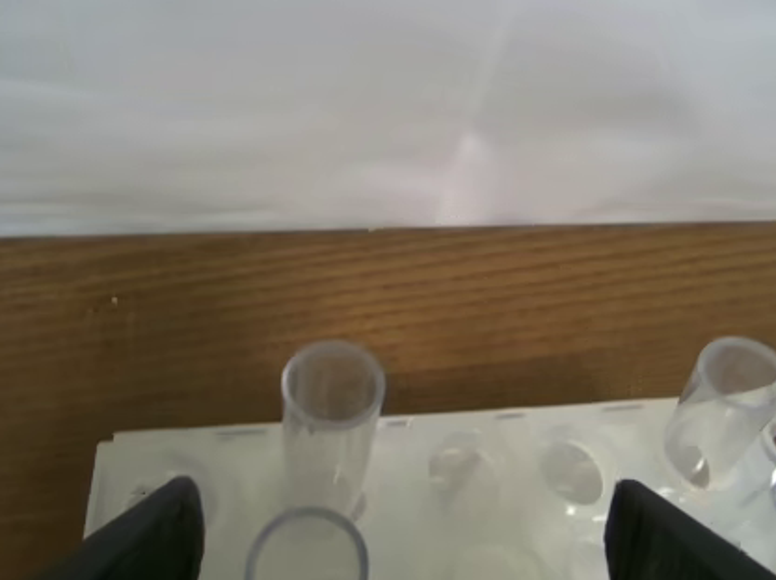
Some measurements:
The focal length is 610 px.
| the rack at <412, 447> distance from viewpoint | 0.135 m |
